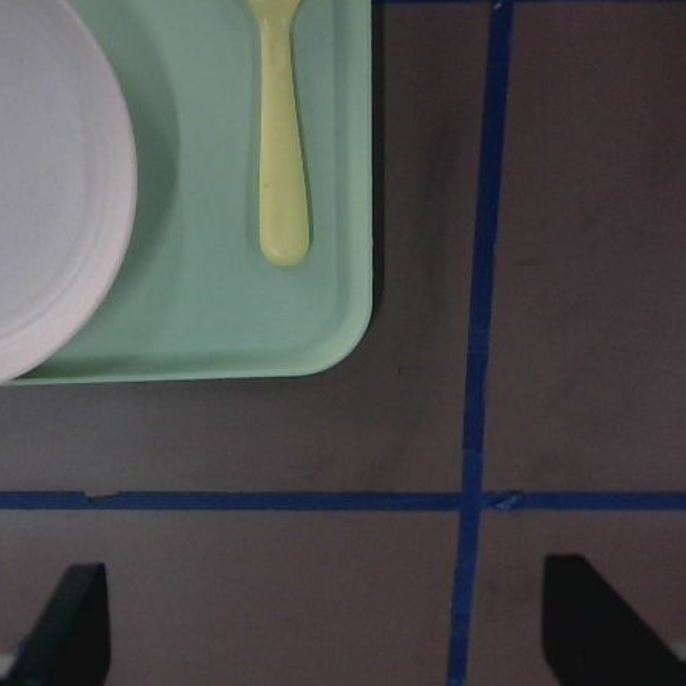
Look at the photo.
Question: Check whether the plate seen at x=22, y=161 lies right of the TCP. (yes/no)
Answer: no

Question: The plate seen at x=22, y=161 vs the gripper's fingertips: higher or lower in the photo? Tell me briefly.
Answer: In the photo, the plate seen at x=22, y=161 appears higher than the gripper's fingertips.

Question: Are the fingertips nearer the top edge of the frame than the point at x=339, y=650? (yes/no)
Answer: Yes.

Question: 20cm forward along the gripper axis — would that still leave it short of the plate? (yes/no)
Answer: no

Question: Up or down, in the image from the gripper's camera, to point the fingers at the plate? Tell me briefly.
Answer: The answer is up.

